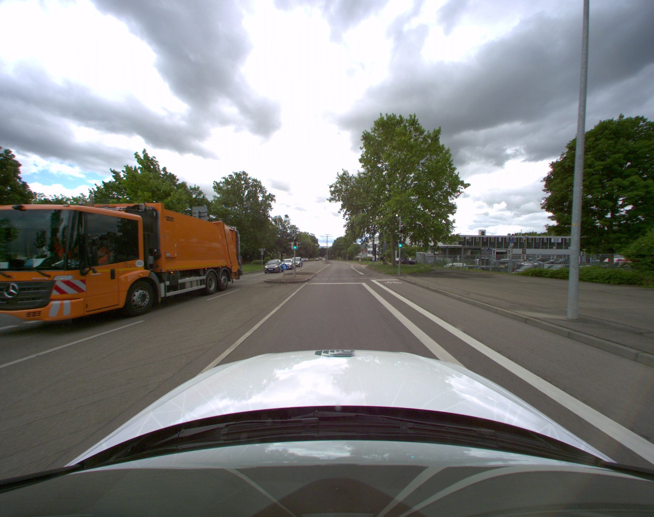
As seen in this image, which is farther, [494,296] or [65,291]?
[494,296]

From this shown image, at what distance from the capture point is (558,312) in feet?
19.2

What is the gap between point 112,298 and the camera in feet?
19.8

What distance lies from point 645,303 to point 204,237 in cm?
1507

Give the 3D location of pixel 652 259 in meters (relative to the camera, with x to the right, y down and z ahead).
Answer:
(15.45, 0.10, 11.78)

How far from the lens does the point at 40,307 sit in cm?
526

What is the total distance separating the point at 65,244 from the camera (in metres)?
6.68

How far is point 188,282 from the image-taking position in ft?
29.8

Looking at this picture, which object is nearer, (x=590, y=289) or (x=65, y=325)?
(x=65, y=325)

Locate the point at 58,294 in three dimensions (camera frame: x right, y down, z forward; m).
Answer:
(-5.78, 0.78, 5.19)

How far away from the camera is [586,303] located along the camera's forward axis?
710 centimetres

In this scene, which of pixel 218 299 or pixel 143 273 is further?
pixel 218 299

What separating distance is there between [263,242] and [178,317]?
37.2 m

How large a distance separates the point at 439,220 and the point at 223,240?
20.4 metres

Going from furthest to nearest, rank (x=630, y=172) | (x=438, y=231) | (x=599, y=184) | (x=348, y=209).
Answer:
(x=348, y=209)
(x=438, y=231)
(x=599, y=184)
(x=630, y=172)

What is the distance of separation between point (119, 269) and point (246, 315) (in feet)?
11.2

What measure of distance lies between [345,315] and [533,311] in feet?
15.2

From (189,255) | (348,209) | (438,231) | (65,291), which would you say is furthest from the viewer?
(348,209)

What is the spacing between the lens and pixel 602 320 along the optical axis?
511cm

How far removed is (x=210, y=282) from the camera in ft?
35.0

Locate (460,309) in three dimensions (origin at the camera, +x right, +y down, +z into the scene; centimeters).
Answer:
(371, 149, 705)

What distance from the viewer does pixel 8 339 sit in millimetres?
4899

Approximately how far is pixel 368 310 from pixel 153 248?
263 inches
